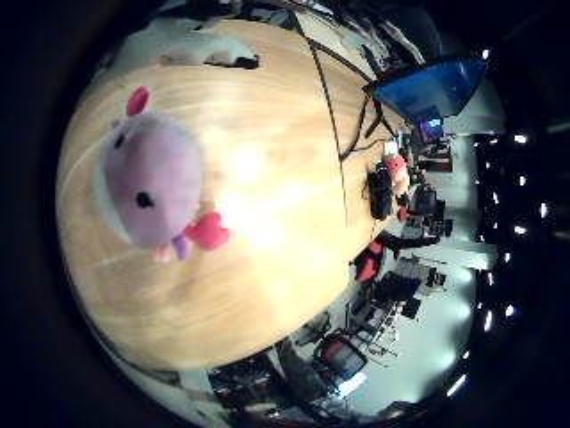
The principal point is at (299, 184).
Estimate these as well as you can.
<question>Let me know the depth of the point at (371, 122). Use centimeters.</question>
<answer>48.5 centimeters</answer>
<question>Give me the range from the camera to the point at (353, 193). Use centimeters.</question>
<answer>40.7 centimeters</answer>
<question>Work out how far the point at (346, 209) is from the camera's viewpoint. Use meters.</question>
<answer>0.389 meters</answer>
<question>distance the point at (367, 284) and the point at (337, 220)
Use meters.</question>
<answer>2.884 meters</answer>
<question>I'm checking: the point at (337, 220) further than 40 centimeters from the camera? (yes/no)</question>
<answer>no</answer>
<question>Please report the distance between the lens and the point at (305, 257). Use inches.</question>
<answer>9.7 inches</answer>
